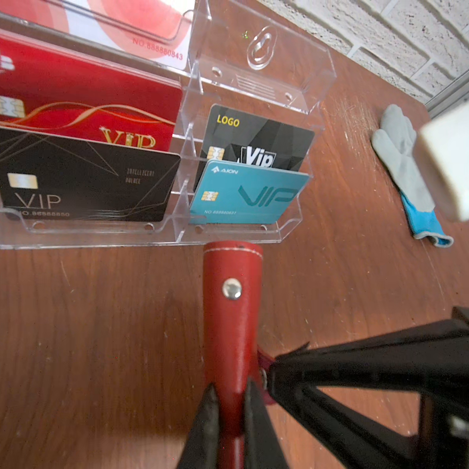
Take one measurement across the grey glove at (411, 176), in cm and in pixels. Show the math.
Actual size ~ 16.2 cm
Edges: (382, 114), (427, 211)
Apparent size = sqrt((427 - 382)**2 + (211 - 114)**2) = 107 px
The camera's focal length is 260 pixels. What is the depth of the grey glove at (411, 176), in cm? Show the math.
Depth = focal length * actual size / apparent size = 260 * 16.2 / 107 = 39.4 cm
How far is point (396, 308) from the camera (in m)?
0.29
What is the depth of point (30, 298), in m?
0.14
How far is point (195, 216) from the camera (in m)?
0.19
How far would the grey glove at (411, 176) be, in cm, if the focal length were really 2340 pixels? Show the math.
Depth = focal length * actual size / apparent size = 2340 * 16.2 / 107 = 354.3 cm
